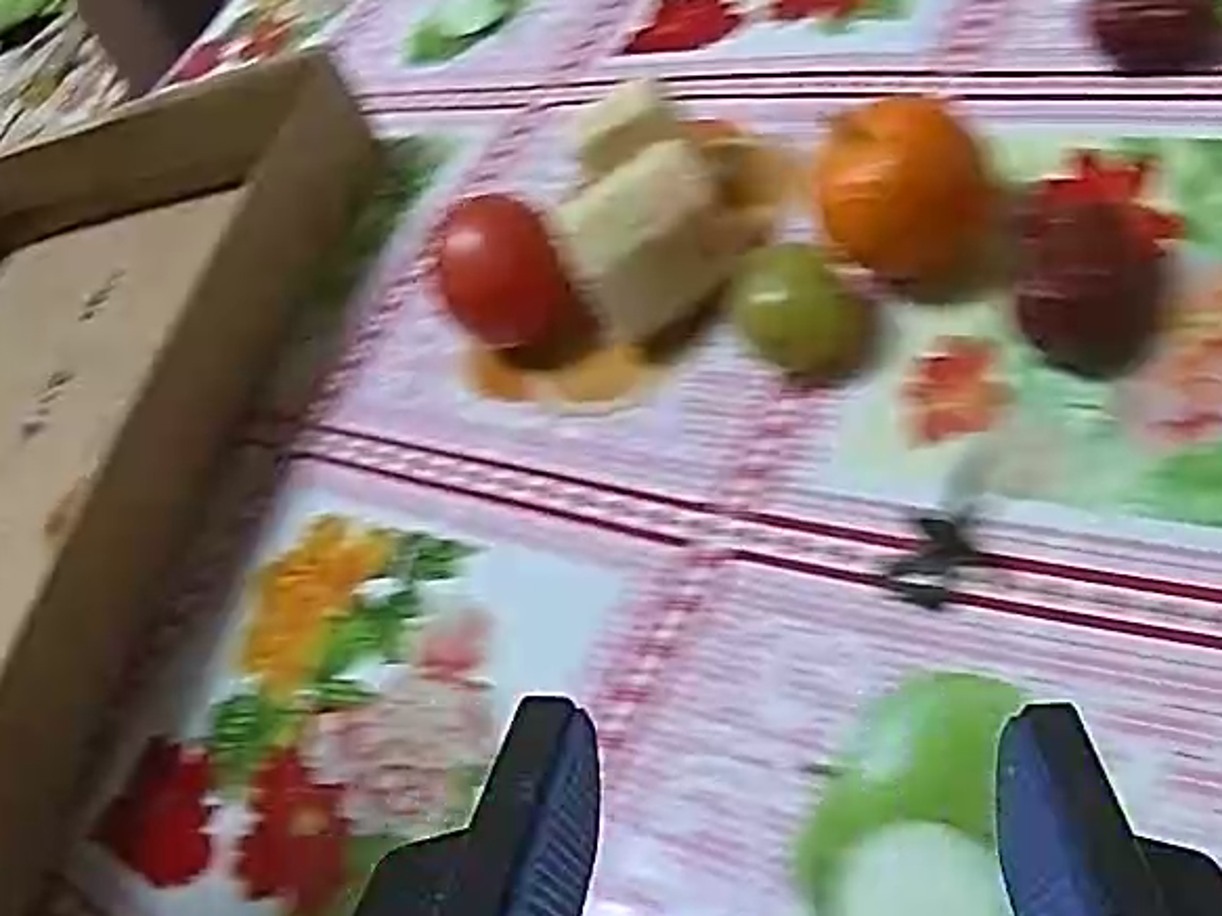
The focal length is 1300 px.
Query: Ignoring the half of the frame that the orange near x=906, y=185 is in, which half remains to look at, right or left?
Result: Left
Query: In a copy of this image mirrored top-to-bottom, is the red tomato near x=497, y=271 to the left or right of the orange near x=906, y=185?
Result: Left
